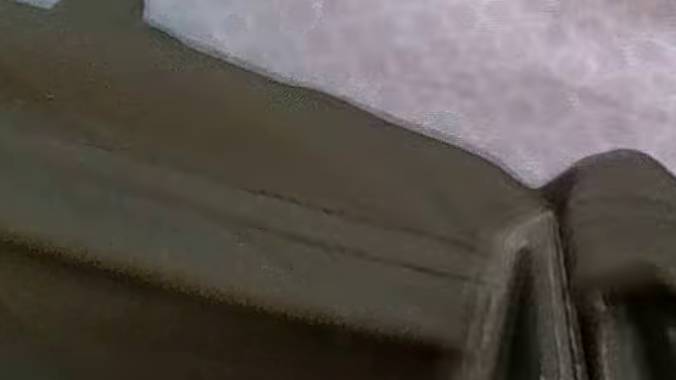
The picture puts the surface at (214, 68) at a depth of 16.6 cm.
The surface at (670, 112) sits 15.2 cm from the camera.
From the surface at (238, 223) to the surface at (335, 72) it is 3.8 cm.
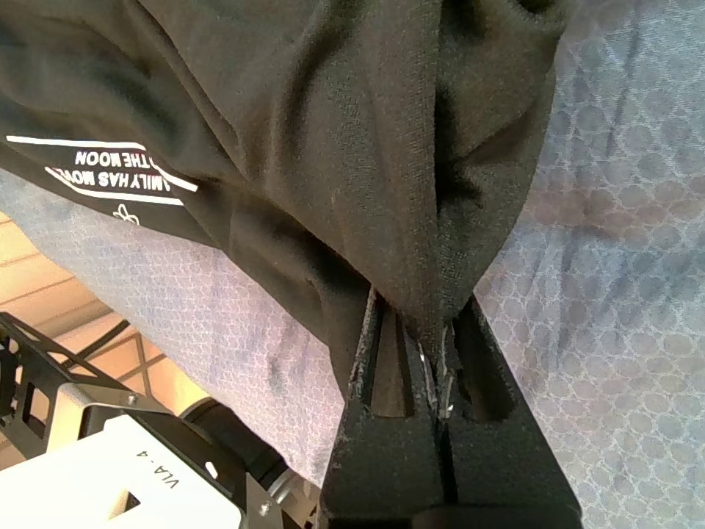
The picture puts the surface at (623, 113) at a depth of 11.5 cm.
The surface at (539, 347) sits 14.6 cm from the camera.
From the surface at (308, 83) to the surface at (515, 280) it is 8.6 cm.
